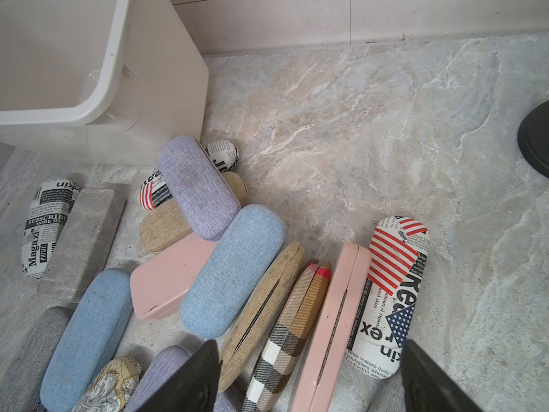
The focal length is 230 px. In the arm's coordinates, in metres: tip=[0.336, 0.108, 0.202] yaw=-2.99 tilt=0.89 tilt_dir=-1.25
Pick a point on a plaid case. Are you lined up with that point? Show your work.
Plaid case: pixel (289, 331)
Spot straight below the gripper: (334, 337)
Error right in the picture ~ -0.044 m
Error up in the picture ~ 0.005 m
Picture right, in the arm's axes = (cos(yaw), sin(yaw)) = (cos(-2.99), sin(-2.99)) = (-0.989, -0.151)
Picture up, in the arm's axes = (-sin(yaw), cos(yaw)) = (0.151, -0.989)
Move = error right * picture right + error up * picture up = -0.044 * (-0.989, -0.151) + 0.005 * (0.151, -0.989) = (0.044, 0.002) m
Goal = tip + move = (0.336, 0.108) + (0.044, 0.002) = (0.380, 0.110) m
Distance to move = sqrt(0.044**2 + 0.002**2) = 0.044 m
Lined up (within 0.02 m)? 0.044 >= 0.02, so no
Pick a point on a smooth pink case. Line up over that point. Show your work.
Smooth pink case: pixel (338, 313)
Spot straight below the gripper: (334, 337)
Error right in the picture ~ 0.004 m
Error up in the picture ~ 0.019 m
Picture right, in the arm's axes = (cos(yaw), sin(yaw)) = (cos(-2.99), sin(-2.99)) = (-0.989, -0.151)
Picture up, in the arm's axes = (-sin(yaw), cos(yaw)) = (0.151, -0.989)
Move = error right * picture right + error up * picture up = 0.004 * (-0.989, -0.151) + 0.019 * (0.151, -0.989) = (-0.001, -0.019) m
Goal = tip + move = (0.336, 0.108) + (-0.001, -0.019) = (0.335, 0.089) m
Distance to move = sqrt((-0.001)**2 + (-0.019)**2) = 0.019 m
Lined up to begin with (within 0.02 m)? 0.019 < 0.02, so yes
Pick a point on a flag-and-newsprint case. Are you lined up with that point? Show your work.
Flag-and-newsprint case: pixel (390, 296)
Spot straight below the gripper: (334, 337)
Error right in the picture ~ 0.054 m
Error up in the picture ~ 0.035 m
Picture right, in the arm's axes = (cos(yaw), sin(yaw)) = (cos(-2.99), sin(-2.99)) = (-0.989, -0.151)
Picture up, in the arm's axes = (-sin(yaw), cos(yaw)) = (0.151, -0.989)
Move = error right * picture right + error up * picture up = 0.054 * (-0.989, -0.151) + 0.035 * (0.151, -0.989) = (-0.048, -0.043) m
Goal = tip + move = (0.336, 0.108) + (-0.048, -0.043) = (0.288, 0.065) m
Distance to move = sqrt((-0.048)**2 + (-0.043)**2) = 0.064 m
Lined up (within 0.02 m)? 0.064 >= 0.02, so no
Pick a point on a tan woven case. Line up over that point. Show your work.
Tan woven case: pixel (262, 310)
Spot straight below the gripper: (334, 337)
Error right in the picture ~ -0.073 m
Error up in the picture ~ 0.021 m
Picture right, in the arm's axes = (cos(yaw), sin(yaw)) = (cos(-2.99), sin(-2.99)) = (-0.989, -0.151)
Picture up, in the arm's axes = (-sin(yaw), cos(yaw)) = (0.151, -0.989)
Move = error right * picture right + error up * picture up = -0.073 * (-0.989, -0.151) + 0.021 * (0.151, -0.989) = (0.075, -0.010) m
Goal = tip + move = (0.336, 0.108) + (0.075, -0.010) = (0.411, 0.098) m
Distance to move = sqrt(0.075**2 + (-0.010)**2) = 0.076 m
Lined up to begin with (within 0.02 m)? 0.076 >= 0.02, so no
